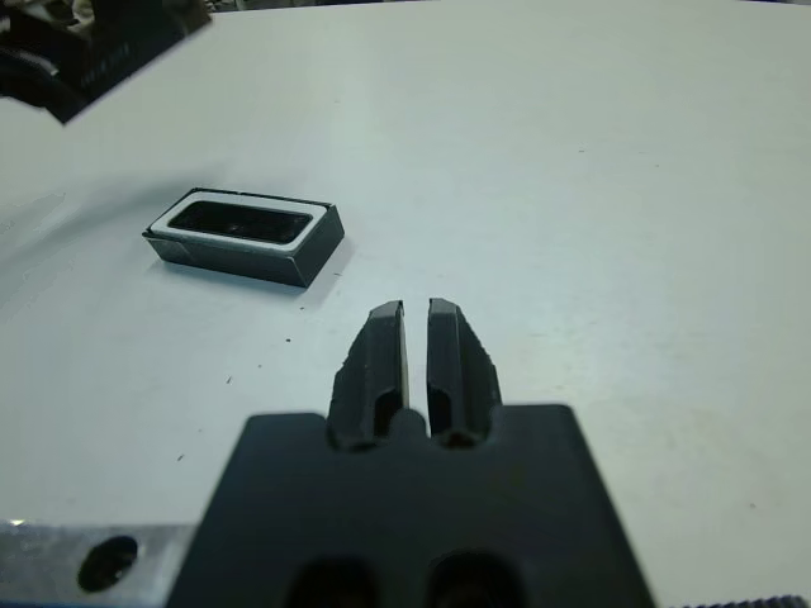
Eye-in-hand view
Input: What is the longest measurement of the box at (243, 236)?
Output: 10.9cm end to end.
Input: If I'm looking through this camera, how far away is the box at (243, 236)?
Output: The depth is 20.6cm.
